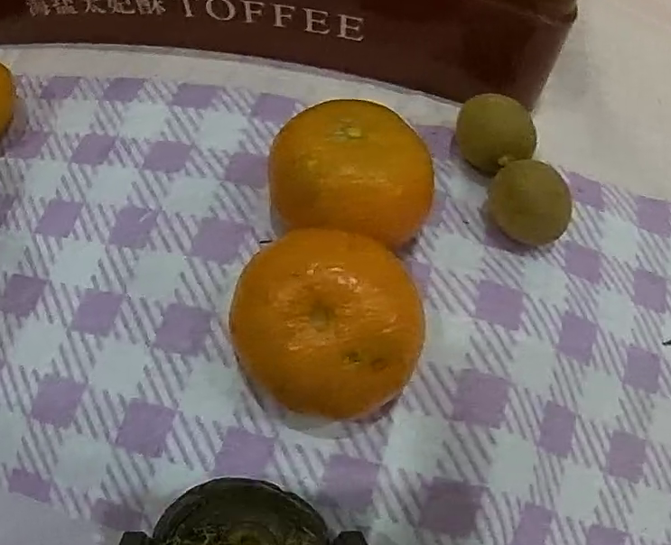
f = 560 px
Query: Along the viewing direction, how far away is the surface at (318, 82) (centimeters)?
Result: roughly 18.0 centimeters
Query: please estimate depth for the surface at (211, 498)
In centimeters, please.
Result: roughly 10.5 centimeters
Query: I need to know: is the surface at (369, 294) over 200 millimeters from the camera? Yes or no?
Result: no
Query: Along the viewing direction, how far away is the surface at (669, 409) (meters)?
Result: roughly 0.139 meters
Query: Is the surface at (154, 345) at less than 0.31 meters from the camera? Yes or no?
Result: yes
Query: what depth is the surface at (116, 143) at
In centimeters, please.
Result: roughly 16.5 centimeters
